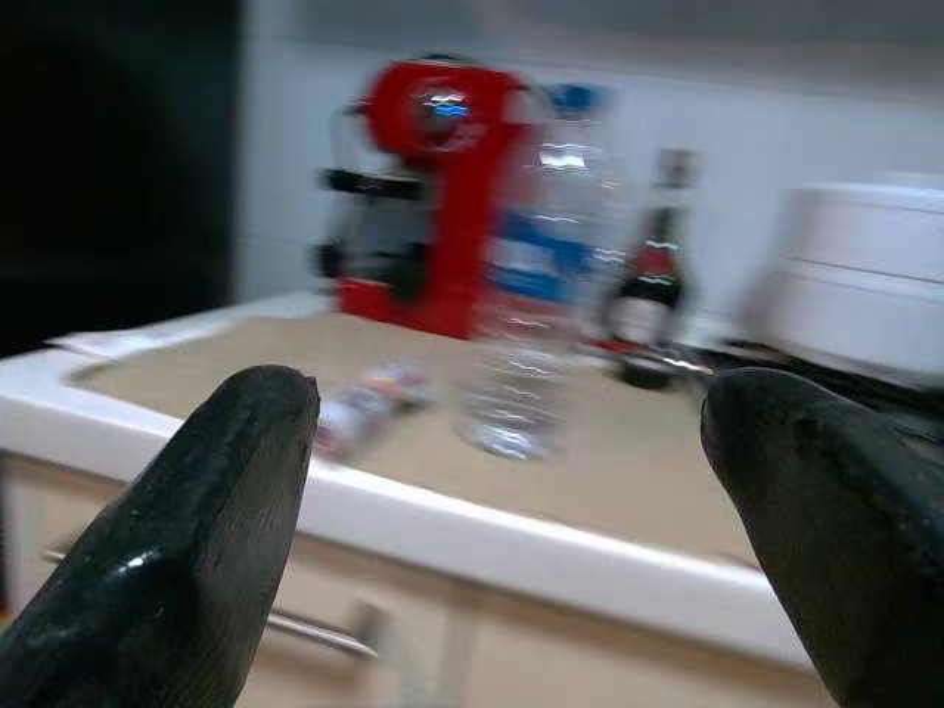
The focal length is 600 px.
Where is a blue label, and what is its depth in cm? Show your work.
Position in the image: (536, 264)
Opposite edges: (491, 246), (584, 269)
Size in pixels = √((584 − 491)² + (269 − 246)²) = 96 px
Physical size ≈ 5.3 cm
Distance = focal length × physical size ÷ size in pixels = 600 × 5.3 ÷ 96 = 33.1 cm
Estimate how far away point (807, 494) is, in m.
0.073
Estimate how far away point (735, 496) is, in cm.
9.3
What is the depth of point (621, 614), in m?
0.284
